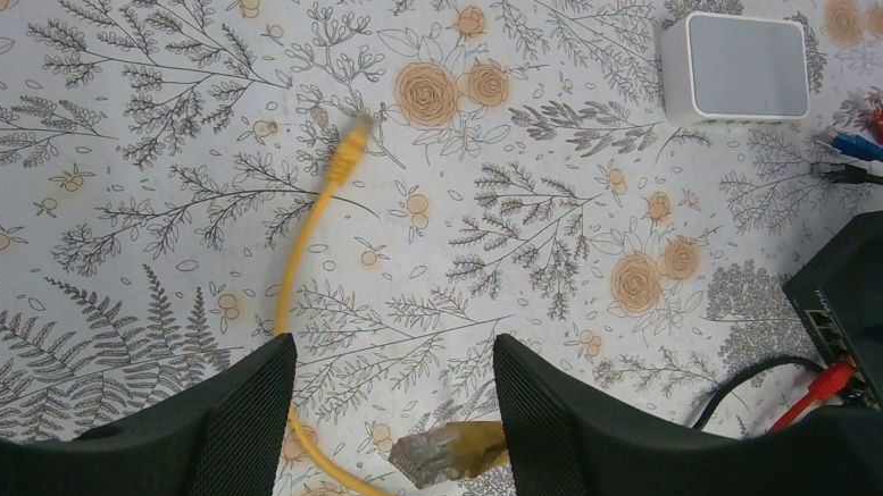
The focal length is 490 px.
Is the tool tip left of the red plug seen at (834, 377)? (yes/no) Yes.
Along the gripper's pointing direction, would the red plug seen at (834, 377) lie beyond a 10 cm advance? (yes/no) No.
